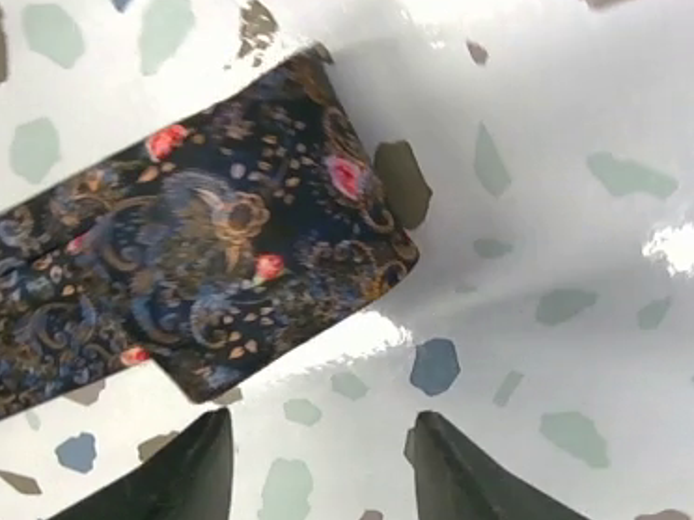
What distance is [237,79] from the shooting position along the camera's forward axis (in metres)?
0.177

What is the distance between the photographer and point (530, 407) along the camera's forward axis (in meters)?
0.177

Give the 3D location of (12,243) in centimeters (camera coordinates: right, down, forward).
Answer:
(-9.4, -0.5, 20.4)

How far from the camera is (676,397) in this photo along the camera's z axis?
6.55 inches

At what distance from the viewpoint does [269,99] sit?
13.8 cm

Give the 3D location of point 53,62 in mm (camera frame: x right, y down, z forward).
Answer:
(-75, -50, 190)

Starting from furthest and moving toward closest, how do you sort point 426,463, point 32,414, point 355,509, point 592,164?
1. point 32,414
2. point 355,509
3. point 592,164
4. point 426,463

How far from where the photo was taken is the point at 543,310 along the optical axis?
0.558 feet

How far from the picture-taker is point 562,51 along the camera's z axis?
6.10 inches

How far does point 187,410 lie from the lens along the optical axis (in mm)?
209

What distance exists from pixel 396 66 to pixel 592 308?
0.228ft

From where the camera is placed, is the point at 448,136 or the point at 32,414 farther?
the point at 32,414

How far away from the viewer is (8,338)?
206 mm

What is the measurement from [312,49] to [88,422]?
131mm

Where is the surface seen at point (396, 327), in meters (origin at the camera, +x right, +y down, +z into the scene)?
(0.012, 0.017, 0.182)

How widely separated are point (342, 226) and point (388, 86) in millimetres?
44

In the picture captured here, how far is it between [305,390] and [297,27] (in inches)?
3.56

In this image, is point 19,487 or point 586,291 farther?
point 19,487

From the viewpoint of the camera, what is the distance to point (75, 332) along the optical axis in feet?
0.658

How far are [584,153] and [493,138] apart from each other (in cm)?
1.9

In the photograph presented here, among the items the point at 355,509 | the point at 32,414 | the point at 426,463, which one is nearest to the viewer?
the point at 426,463
